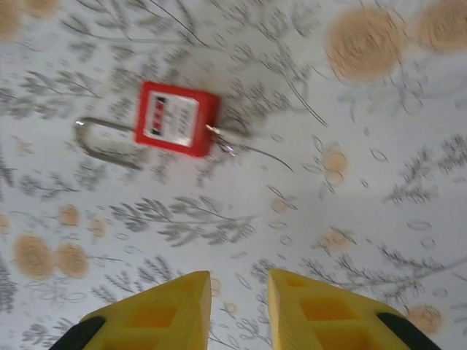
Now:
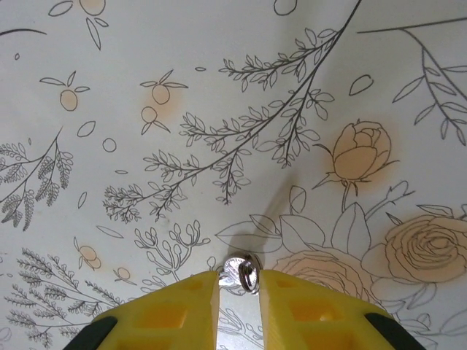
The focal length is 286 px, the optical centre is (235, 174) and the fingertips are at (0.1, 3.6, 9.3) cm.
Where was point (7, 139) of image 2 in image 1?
[213, 196]
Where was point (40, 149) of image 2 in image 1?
[233, 215]
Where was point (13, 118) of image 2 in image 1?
[229, 190]
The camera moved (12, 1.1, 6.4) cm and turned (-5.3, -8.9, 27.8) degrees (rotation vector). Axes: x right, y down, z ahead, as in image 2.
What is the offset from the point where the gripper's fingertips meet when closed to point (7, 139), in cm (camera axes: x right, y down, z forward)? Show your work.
In image 1: (213, 196)
Lens distortion: small
Corrected for the turn = (213, 196) rotated by (5.3, 8.9, -27.8) degrees = (262, 168)
Shift in x = 262 - 7 = 255 px
Pixels from centre = 262 - 235 = 27 px
Depth = (focal length * move right - pixels from centre * move ahead) / shift = (286 * 12 - 27 * 6.4) / 255 = (3432 - 172.8) / 255 = 3259.2 / 255 = 12.8 cm
Right of the camera: about -10.4 cm
Down from the camera: about -1.6 cm
From the fingertips = (right, down, depth) - fingertips = (-10.4, -1.6, 12.8) - (0.1, 3.6, 9.3) = (-10.5, -5.2, 3.5) cm
Between the fingers? no
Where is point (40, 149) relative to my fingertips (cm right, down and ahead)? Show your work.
In image 1: (233, 215)
Lens distortion: small
Corrected for the turn = (233, 215) rotated by (5.3, 8.9, -27.8) degrees = (289, 175)
Shift in x = 289 - 40 = 249 px
Pixels from centre = 289 - 235 = 54 px
Depth = (focal length * move right - pixels from centre * move ahead) / shift = (286 * 12 - 54 * 6.4) / 249 = (3432 - 345.6) / 249 = 3086.4 / 249 = 12.4 cm
Right of the camera = (x - centre x) * depth / focal length = (40 - 235) * 12.4 / 286 = -8.5 cm
Down from the camera = (y - centre y) * depth / focal length = (149 - 174) * 12.4 / 286 = -1.1 cm
From the fingertips = (right, down, depth) - fingertips = (-8.5, -1.1, 12.4) - (0.1, 3.6, 9.3) = (-8.6, -4.7, 3.1) cm
Between the fingers? no
